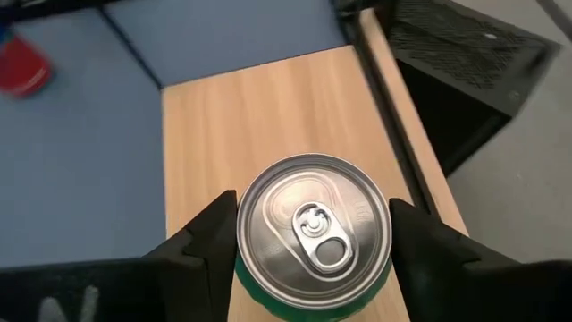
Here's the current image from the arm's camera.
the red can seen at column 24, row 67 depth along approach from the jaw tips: 26.1 centimeters.
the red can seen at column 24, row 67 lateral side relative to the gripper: Left.
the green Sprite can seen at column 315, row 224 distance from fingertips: 2.0 centimeters.
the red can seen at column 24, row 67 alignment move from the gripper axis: Left by 32.5 centimeters and up by 4.1 centimeters.
